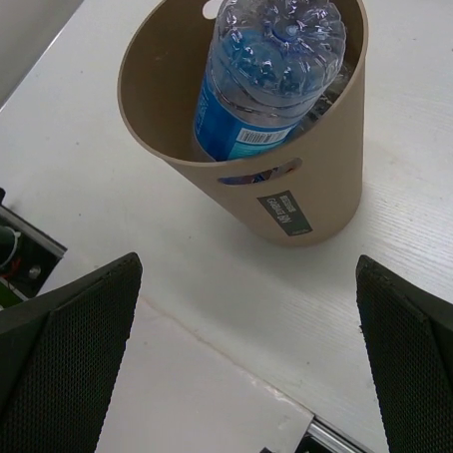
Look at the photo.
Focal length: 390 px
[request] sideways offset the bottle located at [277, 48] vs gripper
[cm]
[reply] Right: 1.2 cm
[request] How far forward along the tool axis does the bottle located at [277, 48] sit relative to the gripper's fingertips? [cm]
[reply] 9.5 cm
